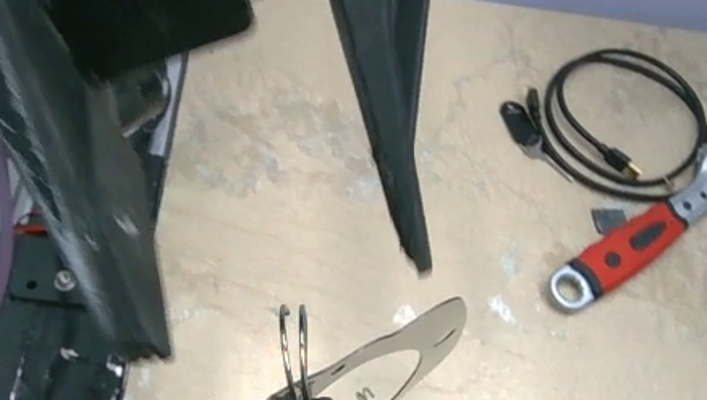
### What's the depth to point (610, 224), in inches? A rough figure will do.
22 in.

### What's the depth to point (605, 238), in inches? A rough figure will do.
21 in.

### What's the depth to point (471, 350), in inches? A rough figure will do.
19 in.

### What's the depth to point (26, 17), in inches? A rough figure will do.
5 in.

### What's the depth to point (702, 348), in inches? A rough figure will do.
20 in.

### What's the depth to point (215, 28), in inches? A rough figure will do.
7 in.

